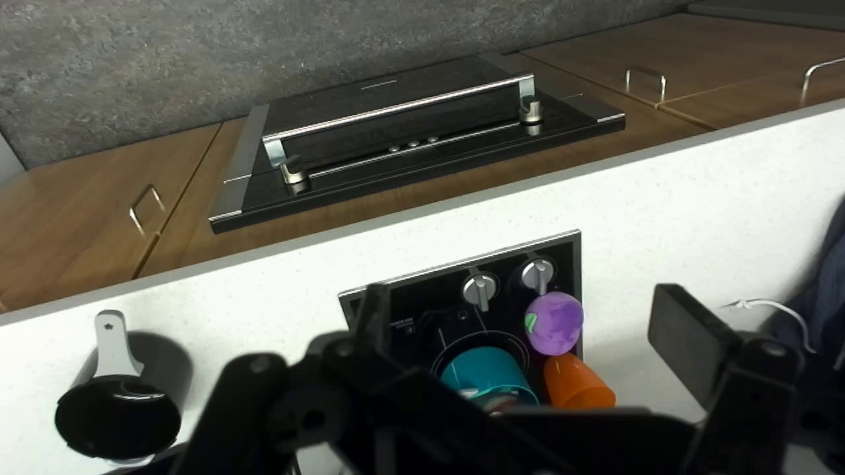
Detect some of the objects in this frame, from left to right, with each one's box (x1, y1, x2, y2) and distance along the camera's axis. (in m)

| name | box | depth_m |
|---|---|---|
| black cooktop | [209, 55, 625, 232] | 0.759 |
| teal cup | [440, 346, 539, 405] | 0.594 |
| purple ball | [525, 292, 584, 356] | 0.566 |
| orange cup | [544, 353, 616, 409] | 0.614 |

